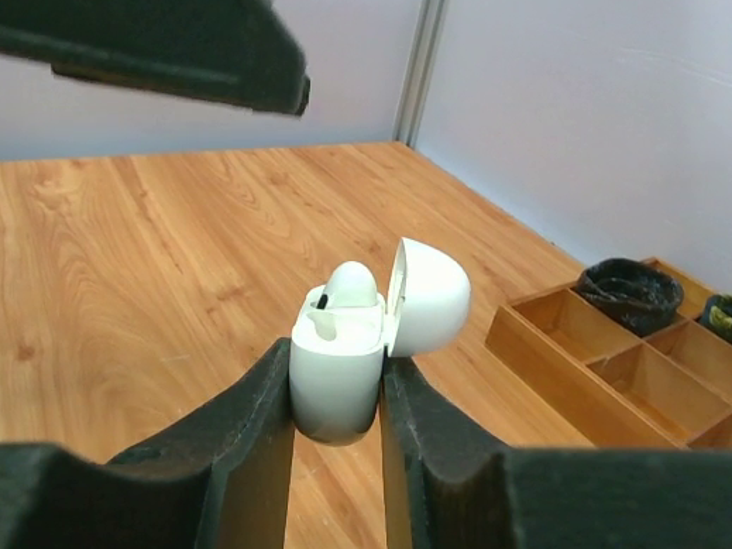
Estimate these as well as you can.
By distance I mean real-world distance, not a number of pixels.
Measure the straight-line distance from the point at (92, 385) to the point at (646, 274).

500 millimetres

Measure the straight-line distance from the point at (540, 524) to the point at (92, 247).

560 millimetres

Measure the straight-line distance from the point at (711, 103) to the point at (358, 182).

420 millimetres

Along the viewing direction, how far away is the point at (540, 524)?

31 millimetres

What is the distance between the camera and the point at (92, 385)?

383 millimetres

